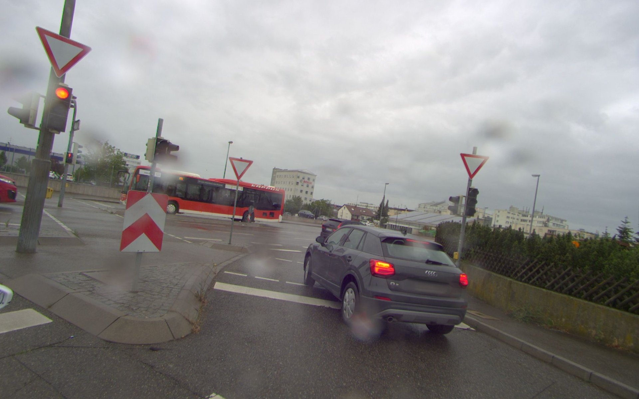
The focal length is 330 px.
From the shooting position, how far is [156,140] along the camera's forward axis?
26.4 ft

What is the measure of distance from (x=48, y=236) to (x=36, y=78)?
3431 millimetres

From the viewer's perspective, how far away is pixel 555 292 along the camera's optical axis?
701 cm

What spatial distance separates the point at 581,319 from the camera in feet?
20.8

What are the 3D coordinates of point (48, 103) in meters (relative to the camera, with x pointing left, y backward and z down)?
(5.04, -6.06, -1.86)

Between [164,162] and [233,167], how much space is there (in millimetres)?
3113

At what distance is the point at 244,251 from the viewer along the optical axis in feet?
35.8

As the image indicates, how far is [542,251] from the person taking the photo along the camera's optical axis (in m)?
7.37

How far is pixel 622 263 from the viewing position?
6126 millimetres

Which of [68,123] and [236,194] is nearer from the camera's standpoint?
[68,123]

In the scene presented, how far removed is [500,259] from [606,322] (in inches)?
121

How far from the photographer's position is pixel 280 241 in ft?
55.8

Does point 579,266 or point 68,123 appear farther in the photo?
point 579,266

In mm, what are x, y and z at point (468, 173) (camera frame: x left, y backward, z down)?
(-4422, -9850, -1015)

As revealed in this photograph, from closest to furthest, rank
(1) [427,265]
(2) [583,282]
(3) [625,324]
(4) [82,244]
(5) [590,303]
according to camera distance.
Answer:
(1) [427,265], (3) [625,324], (5) [590,303], (2) [583,282], (4) [82,244]

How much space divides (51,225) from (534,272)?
13.7 m

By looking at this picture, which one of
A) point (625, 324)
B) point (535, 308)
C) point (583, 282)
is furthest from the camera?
point (535, 308)

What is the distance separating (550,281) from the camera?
708cm

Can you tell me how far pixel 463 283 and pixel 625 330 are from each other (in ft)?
11.7

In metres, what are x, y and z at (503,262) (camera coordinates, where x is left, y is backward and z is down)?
(-4.98, -8.98, 1.43)

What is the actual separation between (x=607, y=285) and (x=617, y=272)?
304 millimetres

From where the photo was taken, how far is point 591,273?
252 inches
